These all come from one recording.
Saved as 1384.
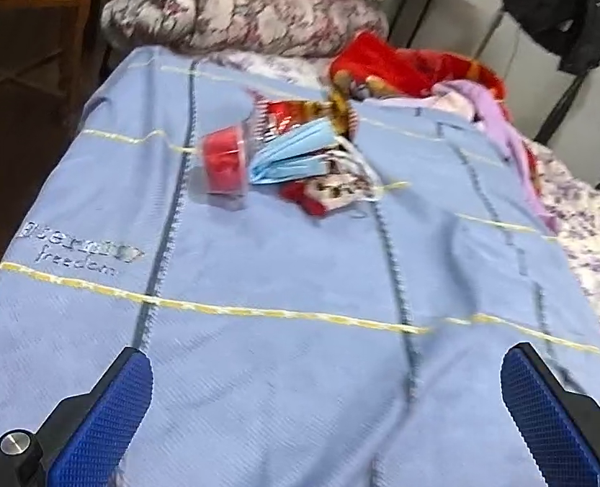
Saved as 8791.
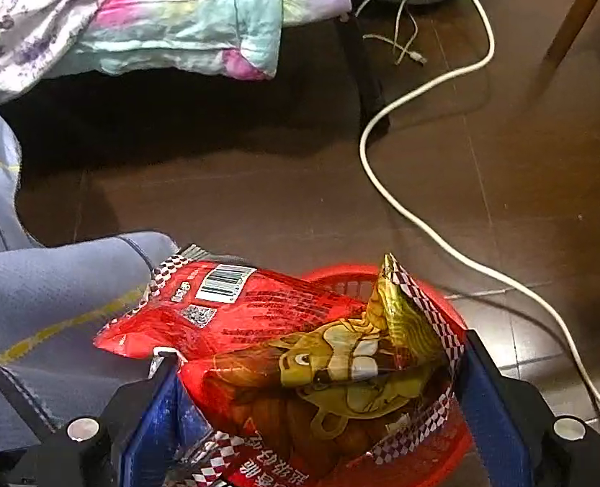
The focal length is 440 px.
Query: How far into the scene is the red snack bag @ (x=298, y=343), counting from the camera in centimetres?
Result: approx. 10.5 centimetres
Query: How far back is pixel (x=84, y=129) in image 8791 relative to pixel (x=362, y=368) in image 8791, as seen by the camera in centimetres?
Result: approx. 56.7 centimetres
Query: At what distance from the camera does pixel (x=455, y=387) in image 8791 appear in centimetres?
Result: approx. 10.8 centimetres
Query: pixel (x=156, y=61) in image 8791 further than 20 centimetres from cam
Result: yes
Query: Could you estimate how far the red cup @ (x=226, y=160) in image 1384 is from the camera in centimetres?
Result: approx. 30.8 centimetres
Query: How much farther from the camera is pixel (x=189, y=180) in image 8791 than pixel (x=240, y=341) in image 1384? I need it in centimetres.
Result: 37.5 centimetres
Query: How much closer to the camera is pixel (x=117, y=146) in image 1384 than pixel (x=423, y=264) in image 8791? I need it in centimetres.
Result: 22.6 centimetres
